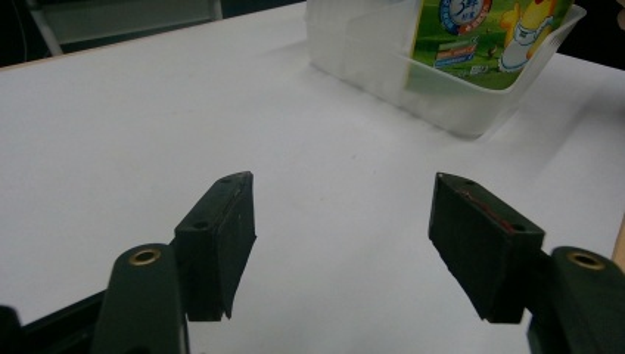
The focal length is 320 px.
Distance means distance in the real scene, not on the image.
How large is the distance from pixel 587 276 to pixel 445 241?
3.7 cm

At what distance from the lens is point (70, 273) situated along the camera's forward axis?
18.1 cm

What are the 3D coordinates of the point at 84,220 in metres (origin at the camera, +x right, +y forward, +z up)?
(-0.155, 0.216, -0.029)

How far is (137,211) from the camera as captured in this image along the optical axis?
246 millimetres

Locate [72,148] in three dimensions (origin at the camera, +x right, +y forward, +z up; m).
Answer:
(-0.205, 0.272, 0.025)

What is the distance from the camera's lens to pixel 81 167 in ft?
0.842

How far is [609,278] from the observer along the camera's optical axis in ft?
0.201

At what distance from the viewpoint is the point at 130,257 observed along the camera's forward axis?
0.216ft

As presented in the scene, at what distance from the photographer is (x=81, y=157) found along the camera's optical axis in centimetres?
26.8

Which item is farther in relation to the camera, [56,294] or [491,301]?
[56,294]

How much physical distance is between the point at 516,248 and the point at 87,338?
9.0cm

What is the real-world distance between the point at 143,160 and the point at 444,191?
0.278 m

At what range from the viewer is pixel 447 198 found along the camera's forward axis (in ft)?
0.310

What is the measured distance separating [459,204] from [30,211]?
247 mm

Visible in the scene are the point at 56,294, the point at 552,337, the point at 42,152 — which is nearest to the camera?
the point at 552,337

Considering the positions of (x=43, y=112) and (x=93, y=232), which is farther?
(x=43, y=112)

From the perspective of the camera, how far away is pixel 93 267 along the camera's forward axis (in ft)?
0.626
